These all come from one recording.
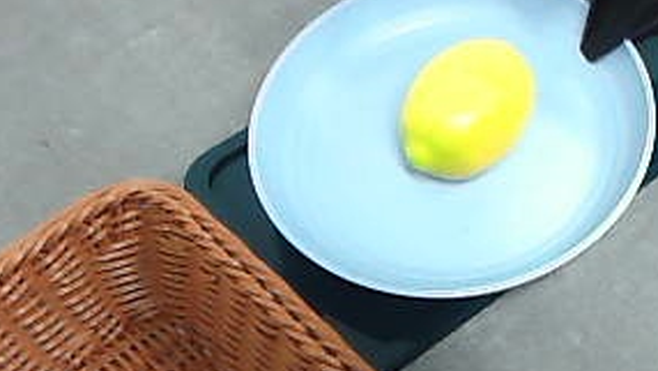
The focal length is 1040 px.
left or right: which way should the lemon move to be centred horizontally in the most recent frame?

Left

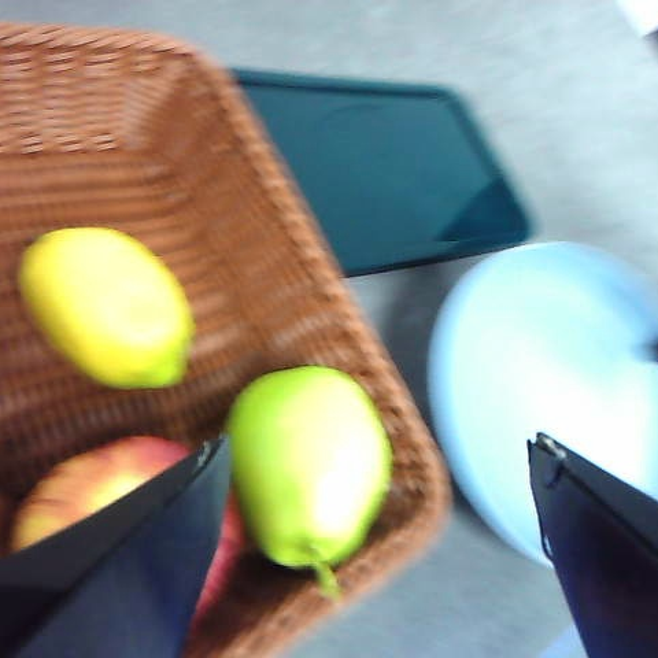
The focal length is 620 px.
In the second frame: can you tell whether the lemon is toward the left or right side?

Left

